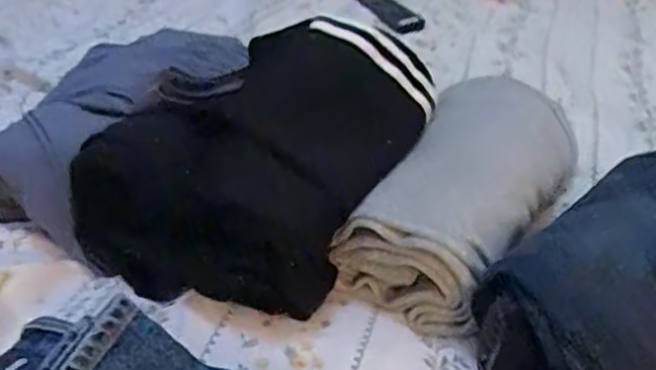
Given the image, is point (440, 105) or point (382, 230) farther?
point (440, 105)

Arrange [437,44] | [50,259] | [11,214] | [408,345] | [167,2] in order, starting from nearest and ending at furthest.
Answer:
[408,345] → [50,259] → [11,214] → [437,44] → [167,2]

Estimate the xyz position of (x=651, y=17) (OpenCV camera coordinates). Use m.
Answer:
(0.462, -0.239, 0.978)

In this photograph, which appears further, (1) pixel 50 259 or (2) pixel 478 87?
(2) pixel 478 87

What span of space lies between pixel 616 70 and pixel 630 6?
0.23 meters

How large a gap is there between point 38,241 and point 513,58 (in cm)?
59.0

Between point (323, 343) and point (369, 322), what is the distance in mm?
39

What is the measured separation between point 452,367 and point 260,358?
128mm

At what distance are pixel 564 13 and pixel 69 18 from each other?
738 mm

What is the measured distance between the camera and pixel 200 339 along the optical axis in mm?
469

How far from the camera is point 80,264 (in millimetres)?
523

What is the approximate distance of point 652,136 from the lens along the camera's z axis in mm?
694

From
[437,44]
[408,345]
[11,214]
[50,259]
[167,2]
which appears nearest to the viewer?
[408,345]

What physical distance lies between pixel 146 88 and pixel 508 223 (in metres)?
0.30

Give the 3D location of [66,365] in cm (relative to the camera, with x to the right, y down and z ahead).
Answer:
(-13.3, 9.2, 34.8)

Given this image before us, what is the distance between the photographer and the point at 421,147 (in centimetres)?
54.7

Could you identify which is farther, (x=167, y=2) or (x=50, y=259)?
(x=167, y=2)

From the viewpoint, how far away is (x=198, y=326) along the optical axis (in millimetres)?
478

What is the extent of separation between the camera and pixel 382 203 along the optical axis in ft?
1.57

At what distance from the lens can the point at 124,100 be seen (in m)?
0.56

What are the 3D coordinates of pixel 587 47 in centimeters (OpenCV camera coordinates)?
(33.6, -17.8, 88.8)

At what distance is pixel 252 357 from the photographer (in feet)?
1.51

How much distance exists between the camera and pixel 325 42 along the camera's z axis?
1.805 ft
